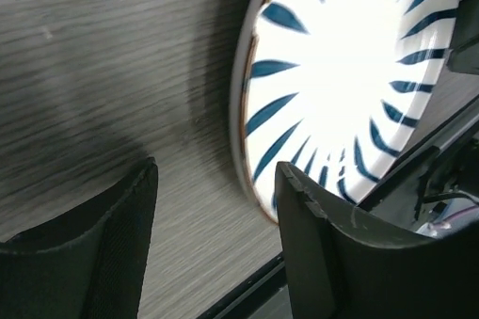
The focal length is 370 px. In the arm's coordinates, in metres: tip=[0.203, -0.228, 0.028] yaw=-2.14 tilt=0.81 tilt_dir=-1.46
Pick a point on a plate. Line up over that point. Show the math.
Plate: at (345, 35)
Going straight down, the gripper lands at: (191, 150)
Offset right in the picture: about 0.095 m
Offset up in the picture: about 0.041 m
Picture right, in the arm's axes = (cos(yaw), sin(yaw)) = (cos(-2.14), sin(-2.14)) = (-0.539, -0.842)
Picture up, in the arm's axes = (-sin(yaw), cos(yaw)) = (0.842, -0.539)
Move = offset right * picture right + offset up * picture up = 0.095 * (-0.539, -0.842) + 0.041 * (0.842, -0.539) = (-0.017, -0.102) m
Target = tip + move = (0.203, -0.228) + (-0.017, -0.102) = (0.186, -0.330) m
Distance to move = sqrt((-0.017)^2 + (-0.102)^2) = 0.103 m
Lined up before moving (within 0.02 m)? 0.103 >= 0.02, so no
